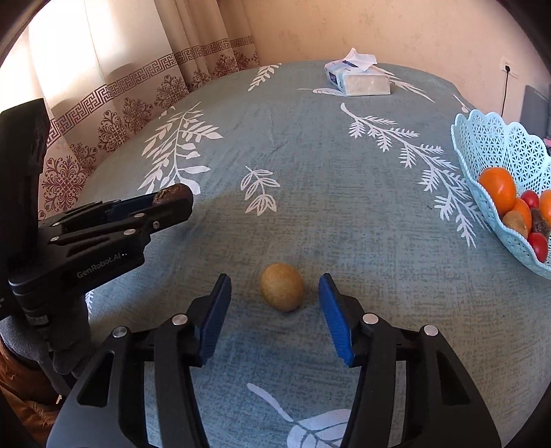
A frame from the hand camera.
Operator: Give me the range from the camera to the small tan round fruit.
Robot: I'd estimate 11.1 centimetres.
Operator: How broad is the small tan round fruit?
Robot: My estimate is 2.5 centimetres.
